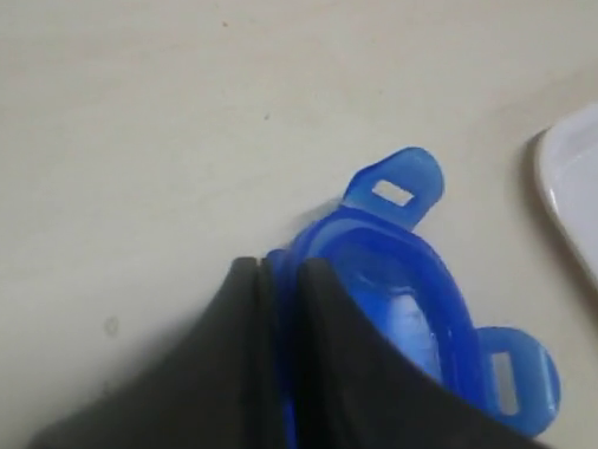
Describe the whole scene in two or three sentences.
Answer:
Dark, blurry gripper fingers reach up from the bottom of the view to a blue plastic lid with slotted tabs. The lid is above a pale, lightly marked surface. Part of a white object with a rounded corner shows at the right edge.
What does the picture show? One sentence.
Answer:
A dark gripper is at a blue plastic lid with slotted tabs, over a pale surface with part of a white object at the right.
Which is at less depth: the point at [489, 215] or the round blue plastic lid at [381, 272]?
Answer:
The round blue plastic lid at [381, 272].
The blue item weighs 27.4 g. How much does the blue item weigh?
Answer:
The blue item weighs 27.4 g.
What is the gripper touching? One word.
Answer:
Lid
Report the depth value at the point at [586, 195]. Use millimetres.
Answer:
233 millimetres.
